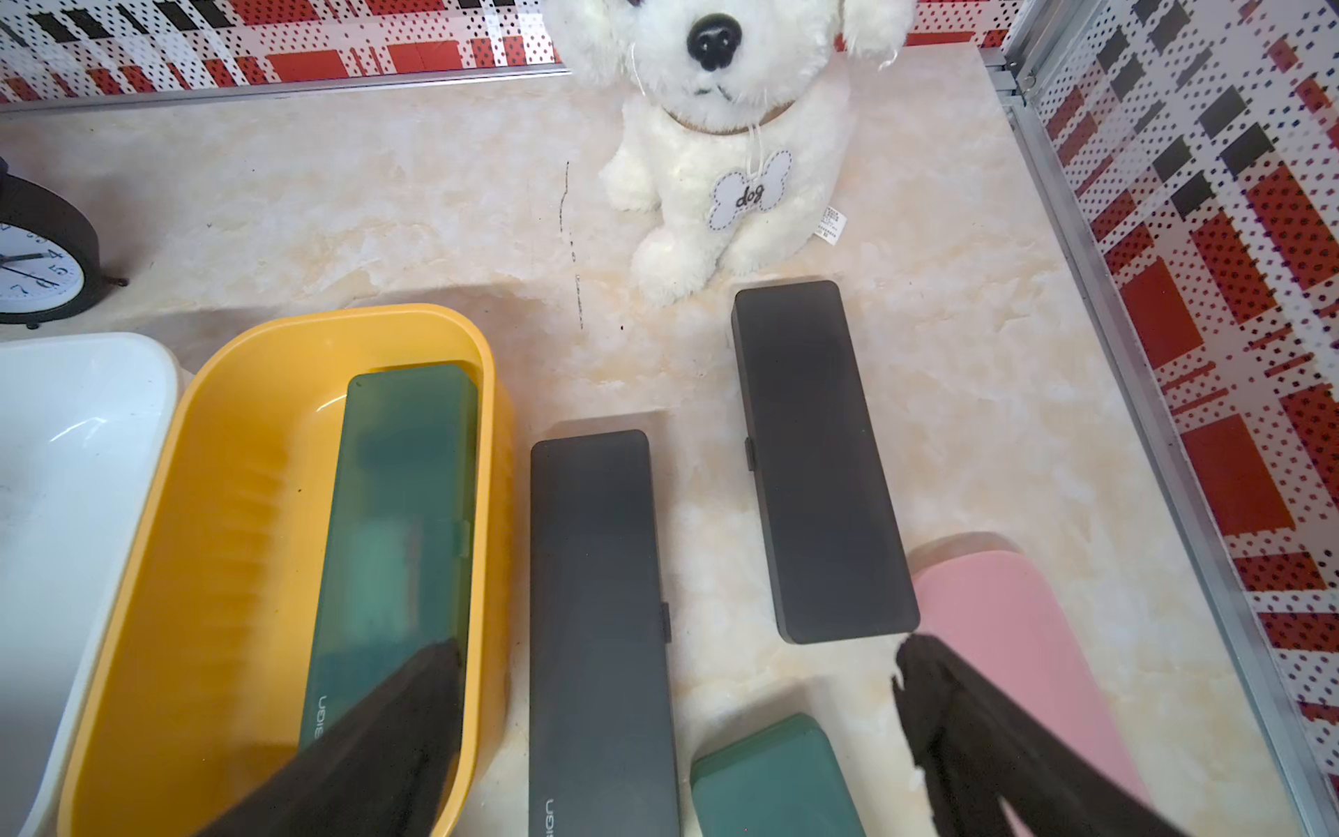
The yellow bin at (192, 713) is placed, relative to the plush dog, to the left in this shot.
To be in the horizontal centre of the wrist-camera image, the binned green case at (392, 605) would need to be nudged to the right.
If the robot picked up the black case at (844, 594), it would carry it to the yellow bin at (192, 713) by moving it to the left in the frame.
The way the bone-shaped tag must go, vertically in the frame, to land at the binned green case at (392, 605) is down.
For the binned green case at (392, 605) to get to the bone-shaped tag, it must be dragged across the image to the right.
